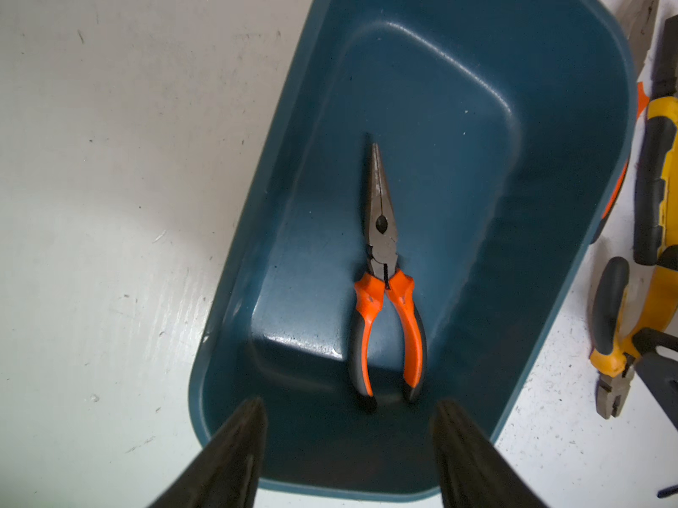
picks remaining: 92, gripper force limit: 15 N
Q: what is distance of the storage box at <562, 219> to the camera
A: 159 mm
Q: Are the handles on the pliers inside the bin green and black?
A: No, orange and black.
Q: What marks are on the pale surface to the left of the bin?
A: It has small dark specks and light scuff marks scattered across it.
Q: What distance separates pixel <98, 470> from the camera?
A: 182 mm
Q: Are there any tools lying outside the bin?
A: Yes, there are some on the right side, including ones with yellow and black handles.
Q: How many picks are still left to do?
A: There are 92 picks remaining.
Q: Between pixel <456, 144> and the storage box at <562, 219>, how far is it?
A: 76 mm
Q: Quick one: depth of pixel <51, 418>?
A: 170 mm
